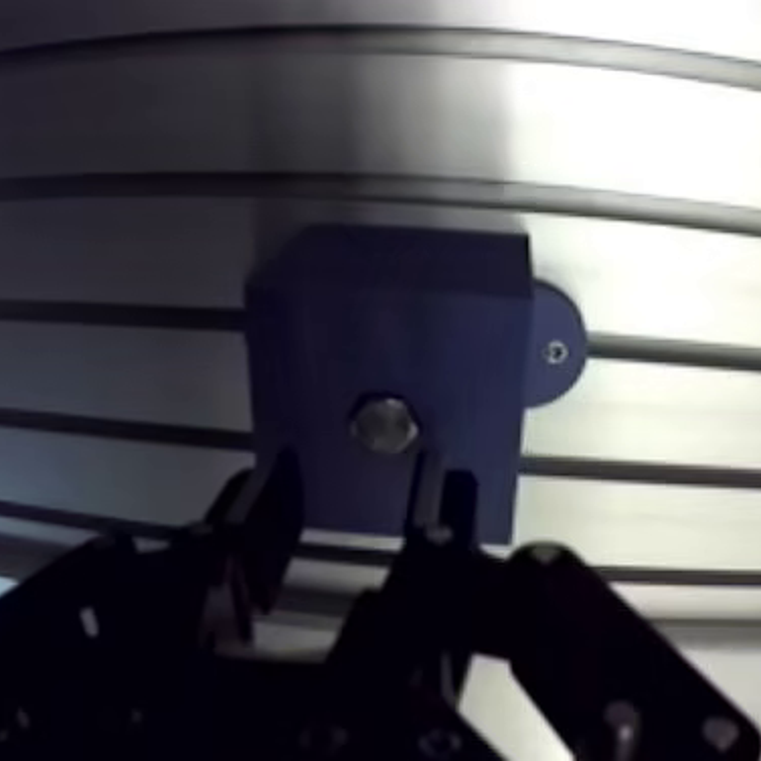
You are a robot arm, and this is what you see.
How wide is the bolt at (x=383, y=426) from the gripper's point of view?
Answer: Around 1.8 cm across.
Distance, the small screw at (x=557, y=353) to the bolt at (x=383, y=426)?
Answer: Roughly 8.1 cm in a straight line.
